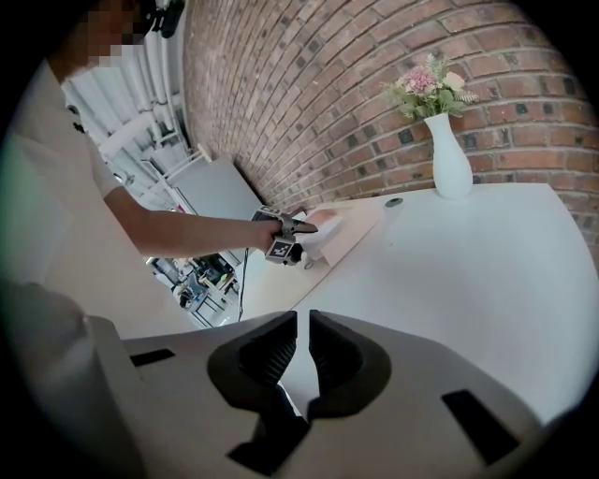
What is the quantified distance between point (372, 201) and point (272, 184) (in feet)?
2.851

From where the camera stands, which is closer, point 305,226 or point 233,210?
point 305,226

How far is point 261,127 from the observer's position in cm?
70.0

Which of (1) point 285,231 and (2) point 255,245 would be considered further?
(1) point 285,231

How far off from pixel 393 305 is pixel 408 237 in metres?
0.171

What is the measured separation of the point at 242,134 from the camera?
2.813 feet

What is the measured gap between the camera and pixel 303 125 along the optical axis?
535mm

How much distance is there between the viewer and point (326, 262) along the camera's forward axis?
39.0 centimetres

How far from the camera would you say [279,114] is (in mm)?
562

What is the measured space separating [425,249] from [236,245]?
0.394 metres

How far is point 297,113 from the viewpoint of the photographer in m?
0.505

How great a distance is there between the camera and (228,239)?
0.918 ft

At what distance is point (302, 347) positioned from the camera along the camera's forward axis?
223 millimetres

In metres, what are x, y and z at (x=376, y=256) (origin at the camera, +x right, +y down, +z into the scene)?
(0.170, 0.038, 0.296)

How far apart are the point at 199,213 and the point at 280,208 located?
703mm

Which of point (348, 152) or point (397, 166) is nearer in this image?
point (397, 166)

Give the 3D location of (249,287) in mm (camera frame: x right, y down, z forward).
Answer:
(-210, 194, 543)

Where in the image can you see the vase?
(452, 159)
